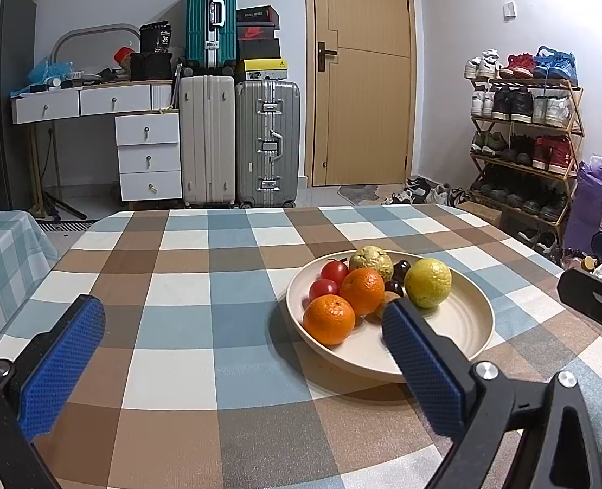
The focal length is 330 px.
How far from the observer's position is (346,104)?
8.753 feet

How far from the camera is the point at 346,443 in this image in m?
0.210

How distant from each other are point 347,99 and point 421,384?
9.463 feet

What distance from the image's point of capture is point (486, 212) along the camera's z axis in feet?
5.733

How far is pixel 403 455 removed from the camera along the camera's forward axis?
0.199 m

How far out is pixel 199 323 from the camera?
0.327 m

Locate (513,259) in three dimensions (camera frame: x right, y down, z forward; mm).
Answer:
(371, 39, 492)

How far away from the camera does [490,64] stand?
1.622 meters

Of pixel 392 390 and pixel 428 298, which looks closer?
pixel 392 390

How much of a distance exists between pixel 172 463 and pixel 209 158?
1.947 meters

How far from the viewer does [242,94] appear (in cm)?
186.9

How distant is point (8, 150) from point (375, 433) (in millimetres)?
2174

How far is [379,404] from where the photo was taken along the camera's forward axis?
0.807ft

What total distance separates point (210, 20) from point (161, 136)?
0.879 meters

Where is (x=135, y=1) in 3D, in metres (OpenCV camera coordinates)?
(-1.155, -1.772, 1.742)

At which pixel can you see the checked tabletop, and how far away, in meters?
(176, 327), 0.315 meters

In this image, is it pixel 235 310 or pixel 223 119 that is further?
pixel 223 119

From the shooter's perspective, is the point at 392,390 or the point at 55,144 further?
the point at 55,144
